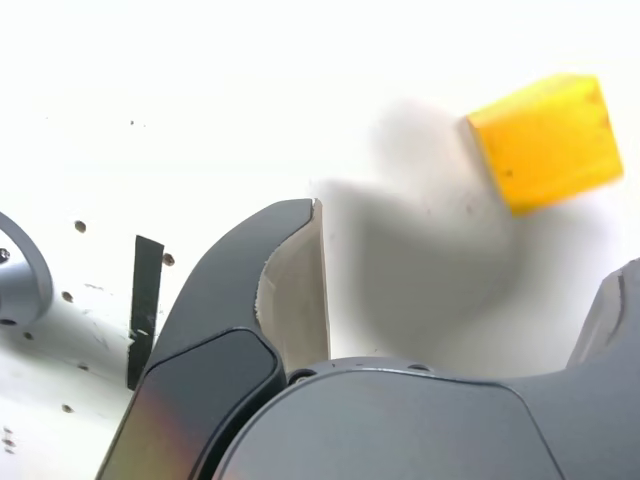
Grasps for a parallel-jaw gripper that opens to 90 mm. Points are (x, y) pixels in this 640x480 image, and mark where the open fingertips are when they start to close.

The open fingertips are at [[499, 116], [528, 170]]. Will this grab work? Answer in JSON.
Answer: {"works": false, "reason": "too_narrow"}

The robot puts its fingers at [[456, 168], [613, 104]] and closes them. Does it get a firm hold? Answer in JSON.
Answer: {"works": true}

